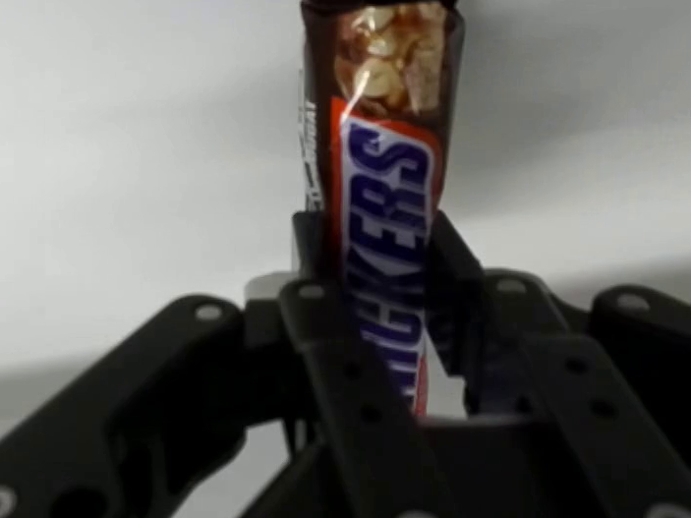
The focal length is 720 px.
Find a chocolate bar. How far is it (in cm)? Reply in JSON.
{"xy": [384, 25], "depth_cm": 13.6}
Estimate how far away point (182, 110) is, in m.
0.20
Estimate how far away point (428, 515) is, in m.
0.07
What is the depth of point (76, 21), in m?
0.17
